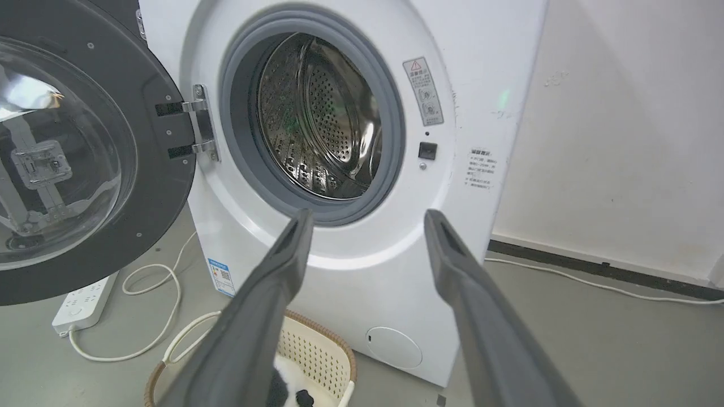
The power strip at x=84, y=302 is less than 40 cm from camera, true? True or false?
False.
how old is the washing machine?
Can't tell from the photo.
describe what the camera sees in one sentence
A gripper in front of a white front-loading washing machine with its round door swung open, with a basket and a white power strip on the grey floor.
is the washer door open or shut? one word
Open
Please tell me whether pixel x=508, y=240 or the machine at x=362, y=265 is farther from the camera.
Pixel x=508, y=240.
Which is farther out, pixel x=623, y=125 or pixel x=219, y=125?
Pixel x=623, y=125.
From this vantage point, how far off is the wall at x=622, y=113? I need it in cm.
65.5 cm.
